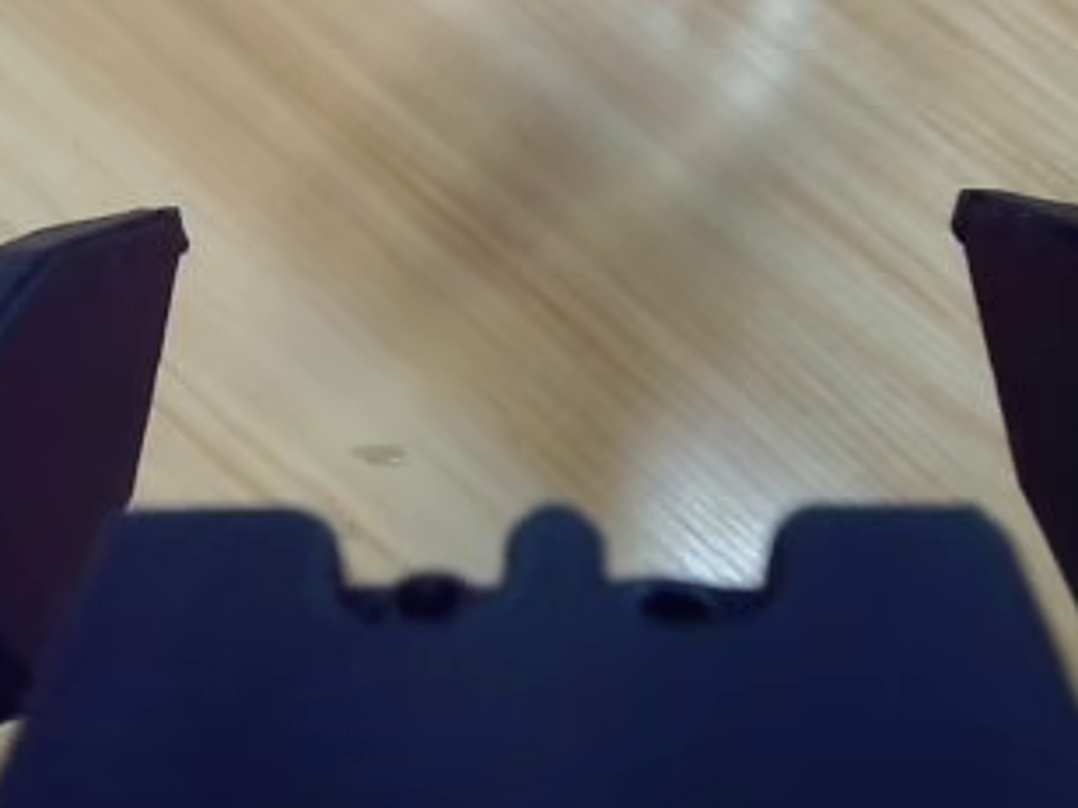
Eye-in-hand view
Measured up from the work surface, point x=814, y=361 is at 0 mm.
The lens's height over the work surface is 271 mm.
